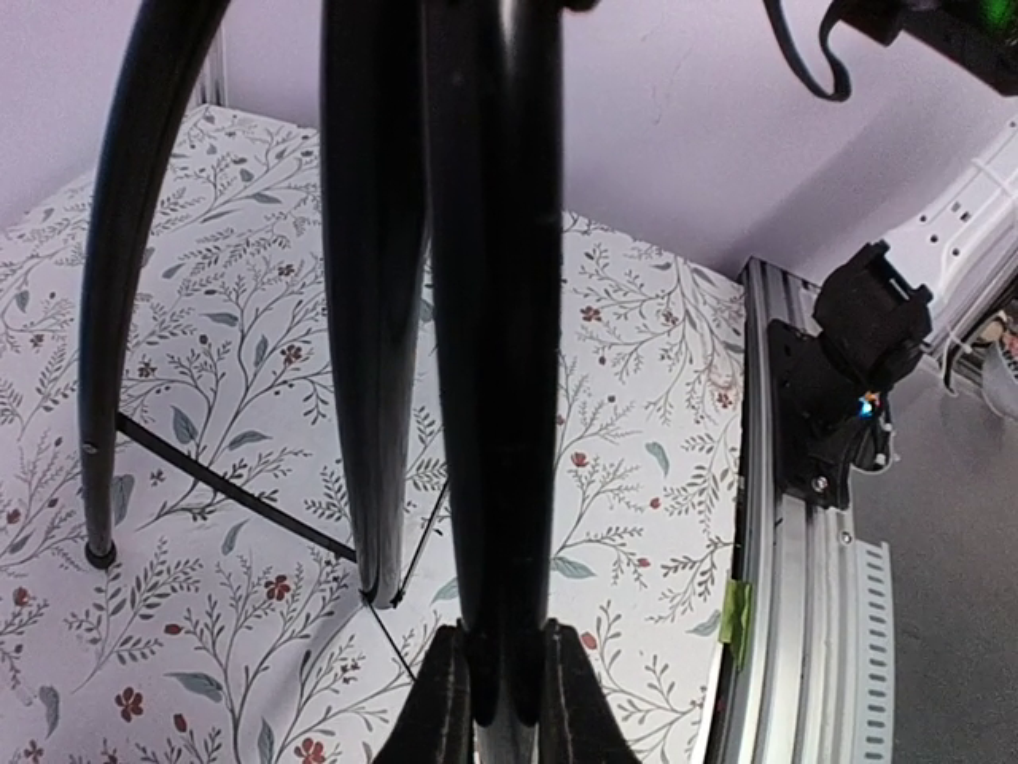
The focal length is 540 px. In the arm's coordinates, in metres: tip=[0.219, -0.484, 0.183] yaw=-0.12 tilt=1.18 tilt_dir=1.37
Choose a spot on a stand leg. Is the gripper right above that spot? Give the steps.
Stand leg: pixel (170, 35)
Going straight down, the gripper lands at: (505, 648)
Offset right in the image ≈ -0.065 m
Offset up in the image ≈ 0.050 m
Image right, in the arm's axes = (cos(yaw), sin(yaw)) = (cos(-0.12), sin(-0.12)) = (0.993, -0.120)
Image up, in the arm's axes = (-sin(yaw), cos(yaw)) = (0.120, 0.993)
Move = offset right * image right + offset up * image up = -0.065 * (0.993, -0.120) + 0.050 * (0.120, 0.993) = (-0.059, 0.057) m
New position = tip + move = (0.219, -0.484) + (-0.059, 0.057) = (0.160, -0.427) m
Distance to move = sqrt((-0.059)^2 + 0.057^2) = 0.082 m
Lined up (within 0.02 m)? 0.082 >= 0.02, so no
